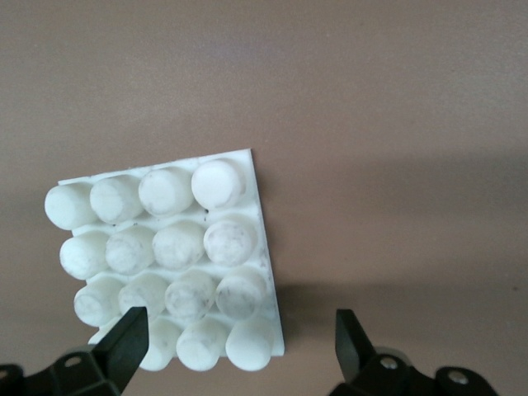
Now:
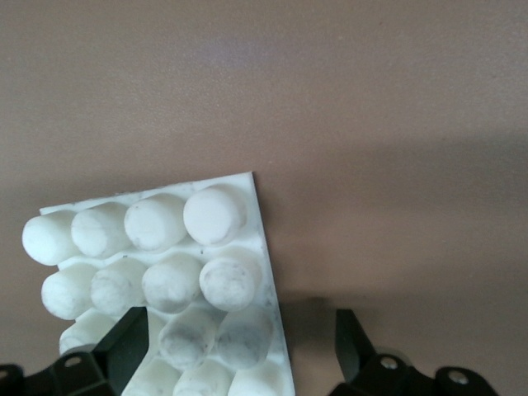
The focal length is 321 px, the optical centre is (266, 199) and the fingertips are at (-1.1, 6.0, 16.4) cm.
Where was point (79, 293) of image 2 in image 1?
[94, 254]
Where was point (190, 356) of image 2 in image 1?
[194, 309]
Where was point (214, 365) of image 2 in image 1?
[213, 322]
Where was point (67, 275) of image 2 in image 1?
[83, 239]
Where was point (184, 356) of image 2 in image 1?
[188, 310]
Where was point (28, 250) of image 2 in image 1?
[49, 215]
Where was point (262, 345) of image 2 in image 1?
[257, 298]
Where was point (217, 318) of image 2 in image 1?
[217, 278]
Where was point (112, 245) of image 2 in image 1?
[127, 210]
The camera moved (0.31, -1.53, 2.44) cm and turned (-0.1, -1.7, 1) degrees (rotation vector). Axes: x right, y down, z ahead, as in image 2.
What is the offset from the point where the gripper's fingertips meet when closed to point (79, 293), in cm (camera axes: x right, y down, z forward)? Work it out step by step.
In image 1: (94, 254)
Lens distortion: small
Without the rotation = (94, 254) rotated by (0.1, 1.7, -1) degrees = (107, 255)
Parallax in y = 255 - 293 = -38 px
Pixels from centre = 255 - 199 = 56 px
Depth = (focal length * move down - pixels from centre * move ahead) / parallax = (321 * (-1.53) - 56 * 2.44) / (-38) = (-491.13 - 136.64) / (-38) = -627.77 / (-38) = 16.5 cm
Right of the camera = (x - centre x) * depth / focal length = (79 - 266) * 16.5 / 321 = -9.6 cm
Down from the camera = (y - centre y) * depth / focal length = (293 - 199) * 16.5 / 321 = 4.8 cm
Offset = (right, down, depth) - fingertips = (-9.6, 4.8, 16.5) - (-1.1, 6.0, 16.4) = (-8.5, -1.2, 0.1) cm
Between the fingers? no
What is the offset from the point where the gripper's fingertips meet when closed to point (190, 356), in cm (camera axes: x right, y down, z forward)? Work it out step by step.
In image 1: (194, 309)
Lens distortion: small
Without the rotation = (194, 309) rotated by (0.1, 1.7, -1) degrees = (206, 309)
Parallax in y = 309 - 356 = -47 px
Pixels from centre = 309 - 199 = 110 px
Depth = (focal length * move down - pixels from centre * move ahead) / parallax = (321 * (-1.53) - 110 * 2.44) / (-47) = (-491.13 - 268.4) / (-47) = -759.53 / (-47) = 16.2 cm
Right of the camera = (x - centre x) * depth / focal length = (190 - 266) * 16.2 / 321 = -3.8 cm
Down from the camera = (y - centre y) * depth / focal length = (356 - 199) * 16.2 / 321 = 7.9 cm
Offset = (right, down, depth) - fingertips = (-3.8, 7.9, 16.2) - (-1.1, 6.0, 16.4) = (-2.7, 1.9, -0.2) cm
Between the fingers? no
